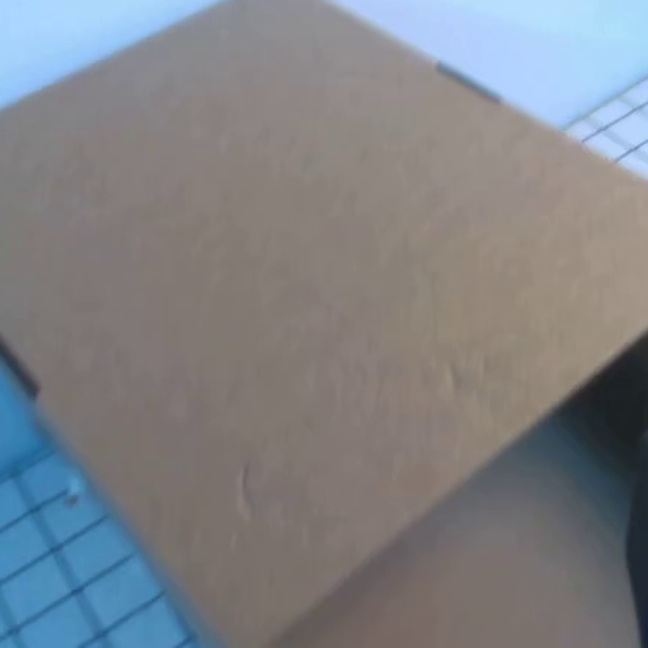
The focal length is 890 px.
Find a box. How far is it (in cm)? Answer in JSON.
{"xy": [351, 328], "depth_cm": 38.3}
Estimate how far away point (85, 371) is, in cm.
38.1
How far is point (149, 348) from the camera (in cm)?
38.7
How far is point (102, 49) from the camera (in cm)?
50.9
